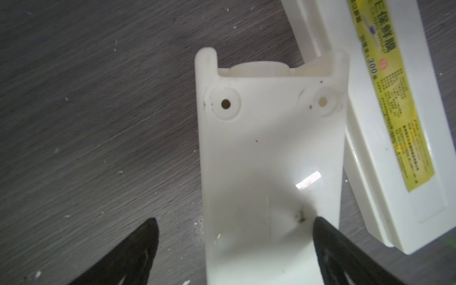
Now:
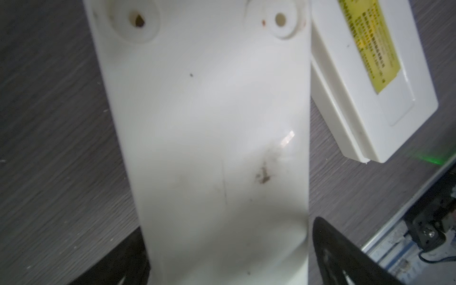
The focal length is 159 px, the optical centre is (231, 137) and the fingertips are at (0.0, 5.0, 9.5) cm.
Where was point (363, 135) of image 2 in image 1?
[391, 223]
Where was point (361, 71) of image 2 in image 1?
[396, 169]
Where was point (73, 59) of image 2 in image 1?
[185, 113]
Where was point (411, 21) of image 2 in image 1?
[448, 136]
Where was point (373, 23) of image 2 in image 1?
[411, 134]
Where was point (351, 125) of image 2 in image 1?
[380, 211]
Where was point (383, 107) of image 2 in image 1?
[414, 205]
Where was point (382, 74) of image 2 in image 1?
[415, 176]
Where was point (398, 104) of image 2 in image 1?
[430, 204]
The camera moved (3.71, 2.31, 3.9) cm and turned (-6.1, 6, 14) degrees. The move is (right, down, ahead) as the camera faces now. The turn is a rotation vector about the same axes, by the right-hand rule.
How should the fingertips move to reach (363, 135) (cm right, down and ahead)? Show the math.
Match in image 1: (391, 223)
Lens distortion: small, but non-square pixels can throw off triangulation
Depth by eye ≈ 12.4 cm
Right of the camera = (x - centre x) · depth / focal length = (363 - 231) · 12.4 / 159 = 10.3 cm
Down from the camera = (y - centre y) · depth / focal length = (135 - 137) · 12.4 / 159 = -0.2 cm
From the fingertips = (right, down, depth) - fingertips = (10.3, -0.2, 12.4) - (0.0, 5.0, 9.5) = (10.3, -5.2, 2.9) cm
If I closed now, would that point be between the fingertips? no
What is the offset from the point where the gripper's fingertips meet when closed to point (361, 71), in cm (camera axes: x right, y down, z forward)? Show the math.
Match in image 1: (396, 169)
Lens distortion: small, but non-square pixels can throw off triangulation
Depth by eye ≈ 10.9 cm
Right of the camera ≈ 8.9 cm
Down from the camera ≈ -4.3 cm
From the fingertips = (right, down, depth) - fingertips = (8.9, -4.3, 10.9) - (0.0, 5.0, 9.5) = (8.9, -9.3, 1.4) cm
If I closed now, would that point be between the fingertips? no
